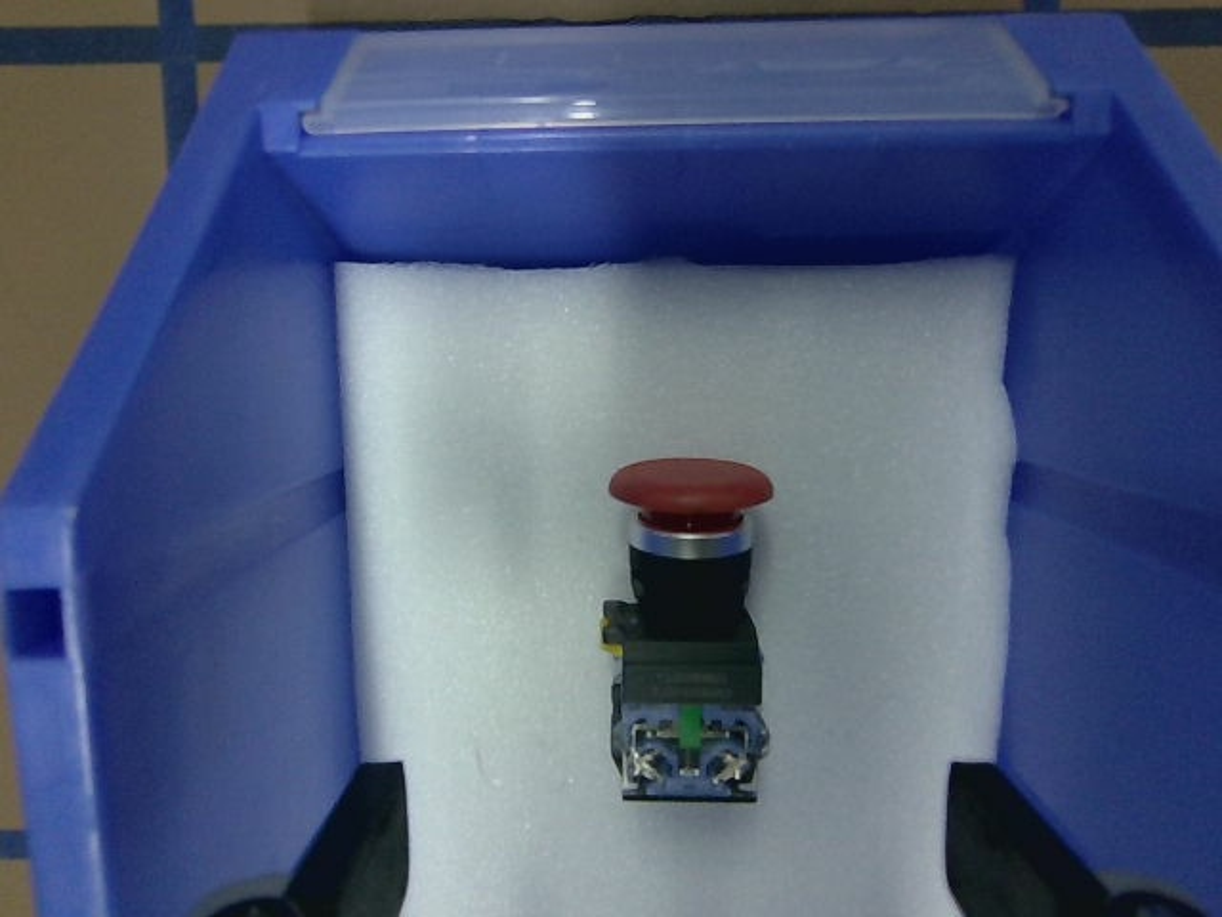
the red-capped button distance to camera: 195mm.
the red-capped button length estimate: 35mm.
